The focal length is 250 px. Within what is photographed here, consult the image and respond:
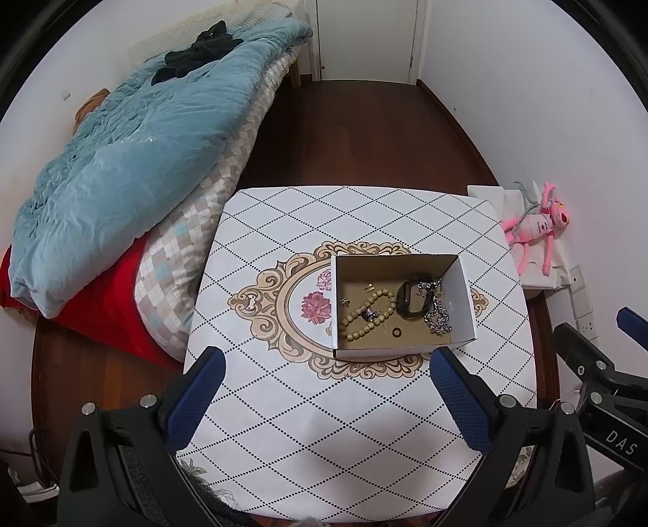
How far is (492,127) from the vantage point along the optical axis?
0.876 m

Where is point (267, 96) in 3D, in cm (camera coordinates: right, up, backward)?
(-22.1, 67.4, -74.2)

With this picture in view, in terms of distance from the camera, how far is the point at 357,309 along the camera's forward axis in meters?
0.349

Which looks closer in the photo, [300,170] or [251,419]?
[251,419]

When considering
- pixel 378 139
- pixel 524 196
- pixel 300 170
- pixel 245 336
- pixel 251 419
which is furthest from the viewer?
pixel 378 139

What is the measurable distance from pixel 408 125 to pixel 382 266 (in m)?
1.417

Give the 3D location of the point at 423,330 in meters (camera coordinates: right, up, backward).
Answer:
(0.139, -0.079, -0.332)

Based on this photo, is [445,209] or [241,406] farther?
[445,209]

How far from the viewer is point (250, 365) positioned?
319 mm

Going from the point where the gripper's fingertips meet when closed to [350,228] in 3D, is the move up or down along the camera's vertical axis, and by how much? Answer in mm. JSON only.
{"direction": "up", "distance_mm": 115}

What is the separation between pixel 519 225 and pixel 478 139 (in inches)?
28.11

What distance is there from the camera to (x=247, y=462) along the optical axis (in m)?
0.256

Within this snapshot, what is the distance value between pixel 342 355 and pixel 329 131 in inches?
52.91

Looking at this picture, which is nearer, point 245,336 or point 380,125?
point 245,336

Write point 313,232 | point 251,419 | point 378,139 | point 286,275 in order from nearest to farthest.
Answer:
point 251,419
point 286,275
point 313,232
point 378,139

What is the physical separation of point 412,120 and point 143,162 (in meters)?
1.575

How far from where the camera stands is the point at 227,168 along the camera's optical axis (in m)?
0.513

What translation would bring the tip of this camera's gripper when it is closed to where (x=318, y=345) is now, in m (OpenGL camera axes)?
(-0.011, -0.061, -0.200)

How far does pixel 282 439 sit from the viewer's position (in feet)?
0.897

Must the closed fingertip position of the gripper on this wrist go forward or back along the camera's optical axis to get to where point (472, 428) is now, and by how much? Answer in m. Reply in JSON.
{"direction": "back", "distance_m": 0.066}

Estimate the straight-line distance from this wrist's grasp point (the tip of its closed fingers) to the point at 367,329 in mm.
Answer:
210

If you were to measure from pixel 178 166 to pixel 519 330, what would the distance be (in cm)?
67.0

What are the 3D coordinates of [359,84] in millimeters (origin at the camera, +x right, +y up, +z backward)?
(277, 1612, -1628)

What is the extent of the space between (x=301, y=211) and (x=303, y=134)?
1.082 meters

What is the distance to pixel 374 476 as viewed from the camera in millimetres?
245

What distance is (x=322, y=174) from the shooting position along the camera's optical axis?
1101 millimetres

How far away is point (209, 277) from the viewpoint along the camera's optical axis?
381mm
